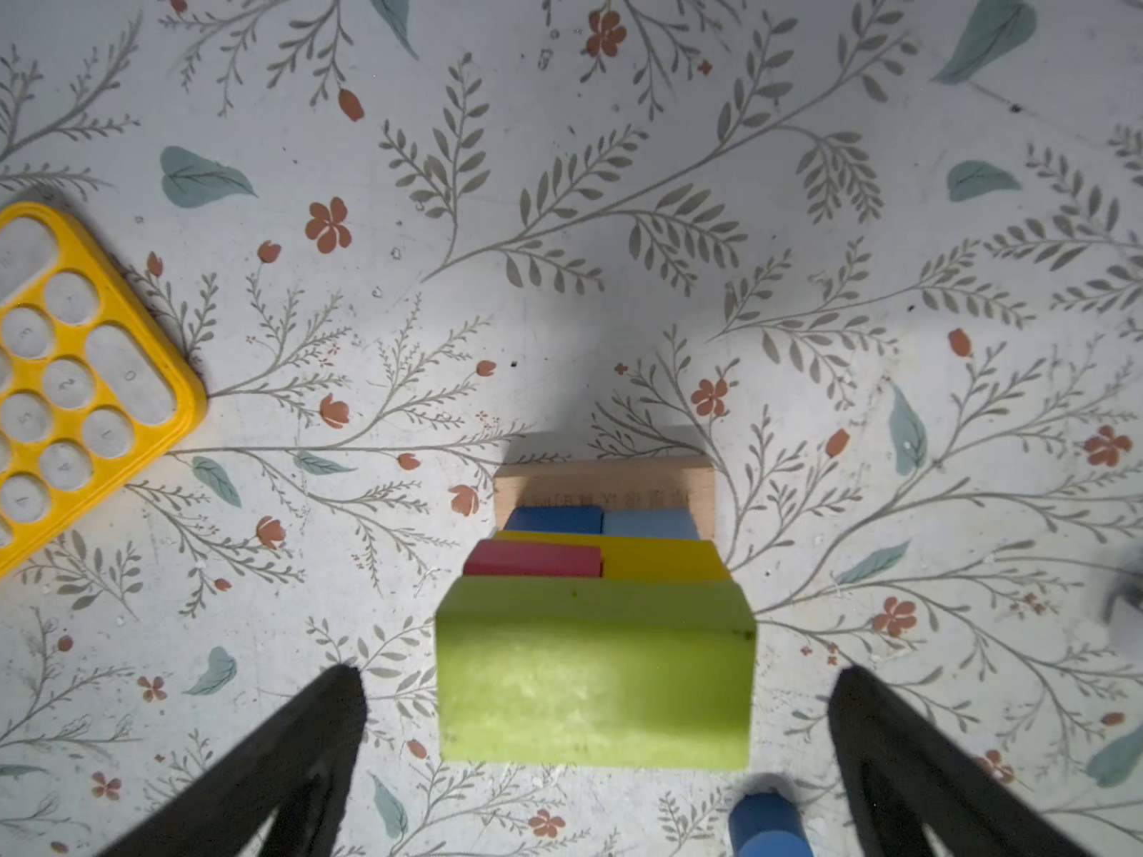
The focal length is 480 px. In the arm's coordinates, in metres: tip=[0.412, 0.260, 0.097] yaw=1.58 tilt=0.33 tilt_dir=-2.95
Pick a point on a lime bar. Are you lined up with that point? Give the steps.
Lime bar: at (595, 668)
Going straight down, the gripper lands at: (593, 692)
Gap right in the picture ≈ 0.000 m
Gap up in the picture ≈ 0.007 m
Picture right, in the arm's axes = (cos(yaw), sin(yaw)) = (cos(1.58), sin(1.58)) = (-0.009, 1.000)
Picture up, in the arm's axes = (-sin(yaw), cos(yaw)) = (-1.000, -0.009)
Move = gap right · picture right + gap up · picture up = 0.000 · (-0.009, 1.000) + 0.007 · (-1.000, -0.009) = (-0.007, 0.000) m
Target = tip + move = (0.412, 0.260) + (-0.007, 0.000) = (0.405, 0.260) m
Distance to move = √((-0.007)² + 0.000²) = 0.007 m
Lined up (within 0.02 m)? 0.007 < 0.02, so yes
